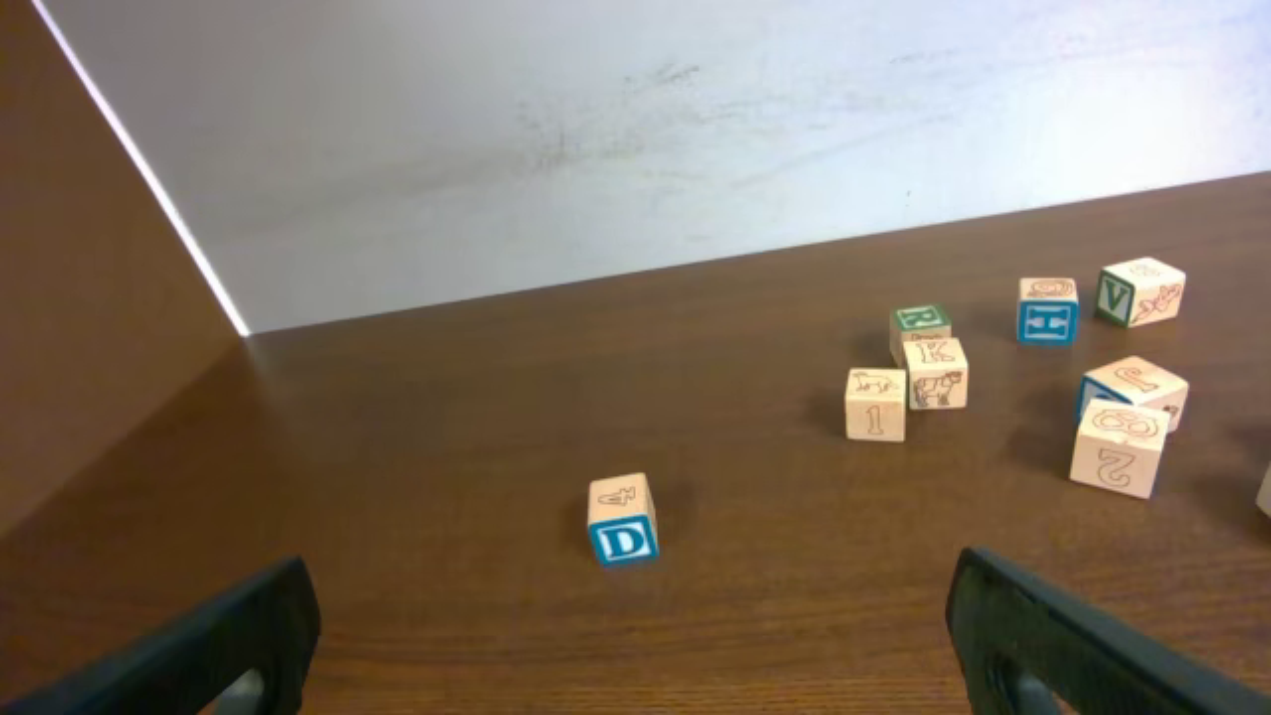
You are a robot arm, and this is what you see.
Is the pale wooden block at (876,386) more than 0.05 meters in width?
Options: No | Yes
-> No
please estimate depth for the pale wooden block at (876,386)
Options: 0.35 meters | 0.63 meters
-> 0.35 meters
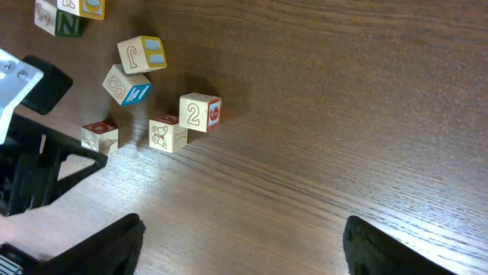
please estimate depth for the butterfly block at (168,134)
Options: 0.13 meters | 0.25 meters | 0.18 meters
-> 0.25 meters
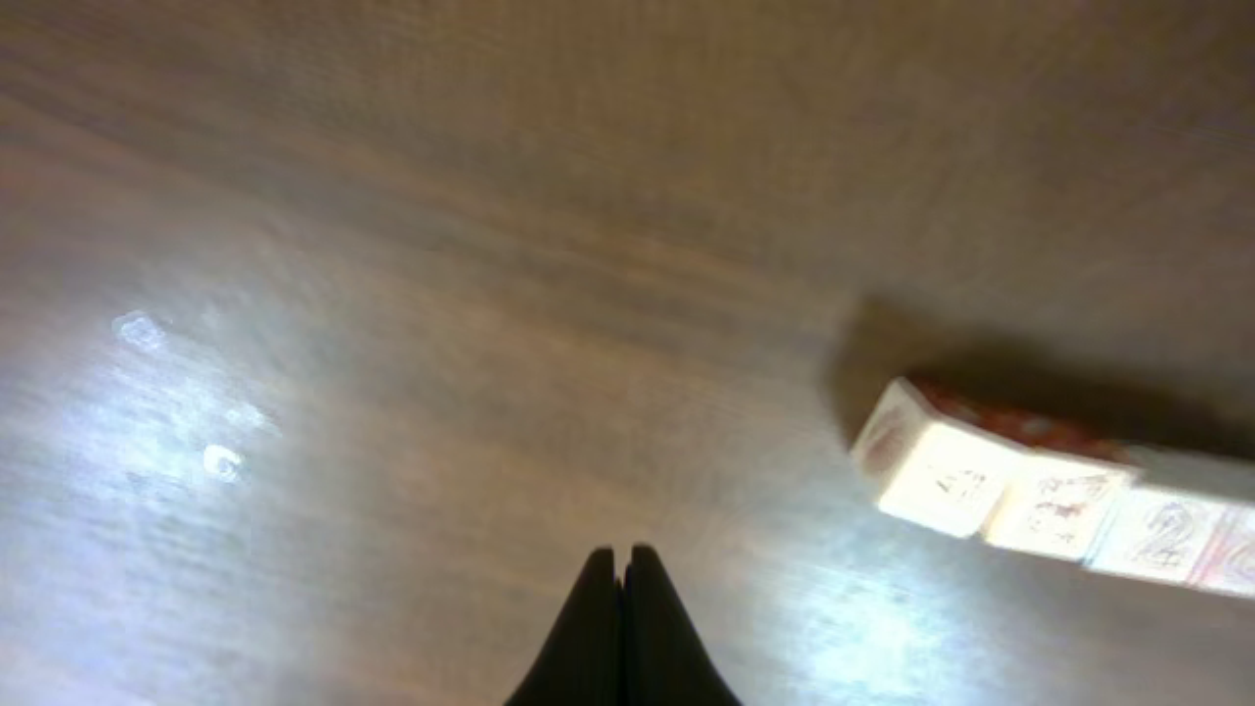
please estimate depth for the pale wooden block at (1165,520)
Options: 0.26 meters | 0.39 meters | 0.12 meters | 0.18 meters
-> 0.18 meters
